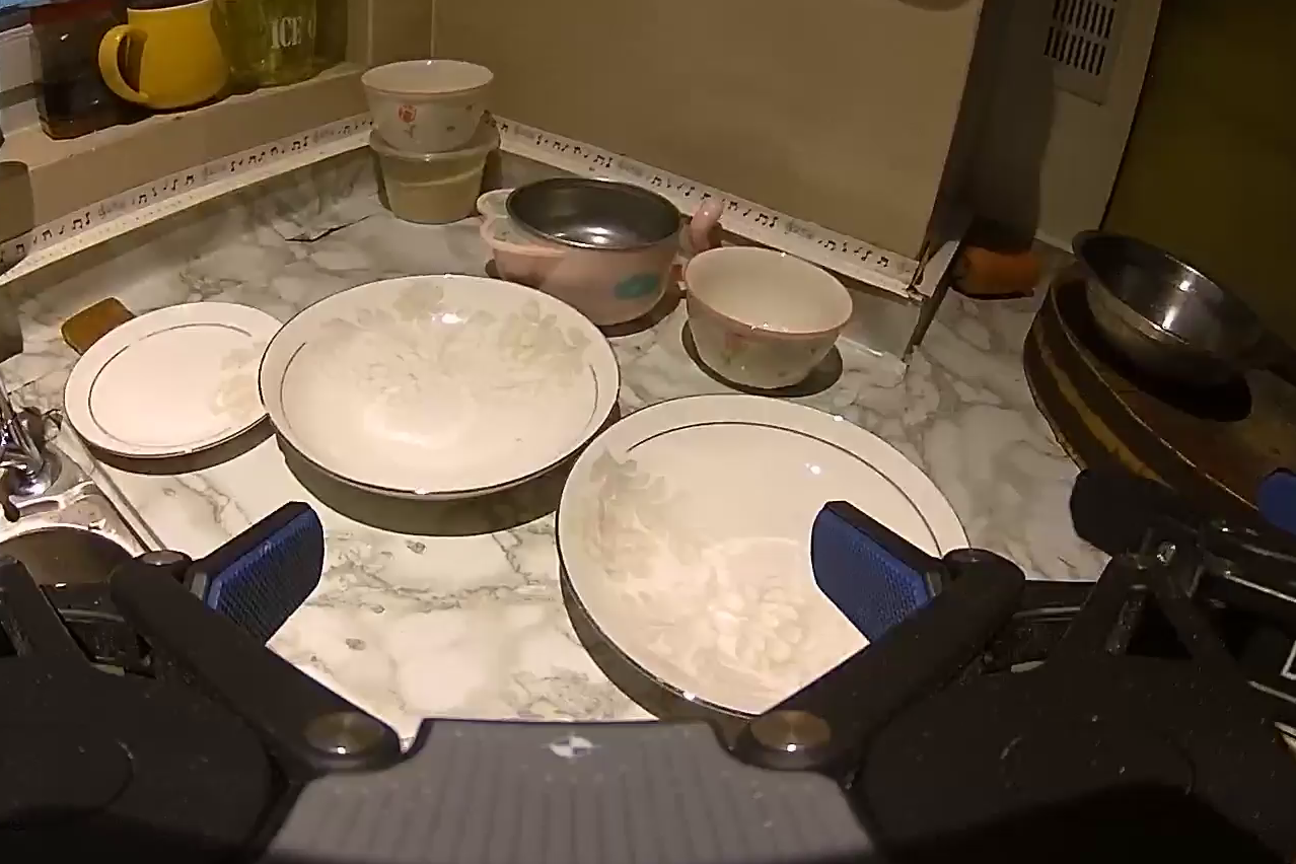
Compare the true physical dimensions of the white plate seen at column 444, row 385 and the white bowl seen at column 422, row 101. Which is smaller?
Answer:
The white bowl
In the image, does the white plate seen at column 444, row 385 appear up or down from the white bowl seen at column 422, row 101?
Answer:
Down
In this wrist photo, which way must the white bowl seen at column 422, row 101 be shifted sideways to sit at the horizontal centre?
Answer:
Right
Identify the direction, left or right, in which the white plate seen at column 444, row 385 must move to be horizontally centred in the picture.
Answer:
Right
